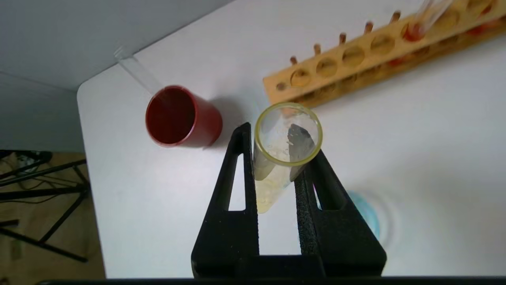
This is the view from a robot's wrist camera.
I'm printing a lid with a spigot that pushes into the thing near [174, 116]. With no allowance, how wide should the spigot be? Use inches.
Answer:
3.0 inches
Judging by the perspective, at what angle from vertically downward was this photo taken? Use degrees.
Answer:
19°
